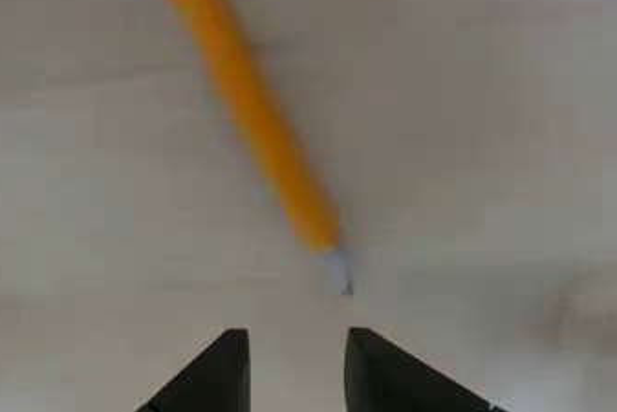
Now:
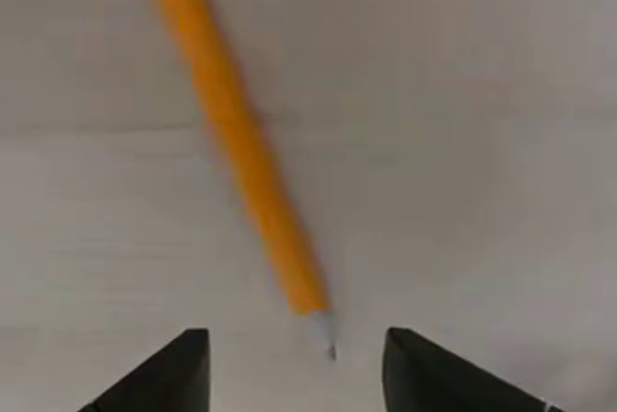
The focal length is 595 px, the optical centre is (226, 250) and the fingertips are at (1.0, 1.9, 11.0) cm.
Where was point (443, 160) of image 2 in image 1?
[444, 72]
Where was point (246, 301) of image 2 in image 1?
[256, 244]
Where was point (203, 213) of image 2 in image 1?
[205, 158]
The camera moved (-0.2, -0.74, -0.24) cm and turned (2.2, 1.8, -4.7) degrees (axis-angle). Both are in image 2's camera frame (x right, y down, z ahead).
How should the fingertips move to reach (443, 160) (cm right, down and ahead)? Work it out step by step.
Match in image 1: (444, 72)
Lens distortion: small
With the camera's turn undone = (444, 72) rotated by (-2.2, -1.8, 4.7) degrees = (434, 116)
Shift in y = 116 − 160 = -44 px
Pixels from centre = 116 − 250 = -134 px
Depth = (focal length × move down − pixels from centre × move ahead) / shift = (595 × (-0.74) − (-134) × (-0.24)) / (-44) = (-440.3 − 32.16) / (-44) = -472.46 / (-44) = 10.7 cm
Right of the camera = (x − centre x) × depth / focal length = (443 − 226) × 10.7 / 595 = 3.9 cm
Down from the camera = (y − centre y) × depth / focal length = (160 − 250) × 10.7 / 595 = -1.6 cm
From the fingertips = (right, down, depth) − fingertips = (3.9, -1.6, 10.7) − (1.0, 1.9, 11.0) = (2.9, -3.5, -0.3) cm
Between the fingers? no
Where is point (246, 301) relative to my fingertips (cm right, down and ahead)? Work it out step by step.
Match in image 1: (256, 244)
Lens distortion: small
With the camera's turn undone = (256, 244) rotated by (-2.2, -1.8, 4.7) degrees = (237, 269)
Shift in y = 269 − 301 = -32 px
Pixels from centre = 269 − 250 = 19 px
Depth = (focal length × move down − pixels from centre × move ahead) / shift = (595 × (-0.74) − 19 × (-0.24)) / (-32) = (-440.3 − (-4.56)) / (-32) = -435.74 / (-32) = 13.6 cm
Right of the camera = (x − centre x) × depth / focal length = (246 − 226) × 13.6 / 595 = 0.5 cm
Down from the camera = (y − centre y) × depth / focal length = (301 − 250) × 13.6 / 595 = 1.2 cm
From the fingertips = (right, down, depth) − fingertips = (0.5, 1.2, 13.6) − (1.0, 1.9, 11.0) = (-0.5, -0.7, 2.6) cm
Between the fingers? no
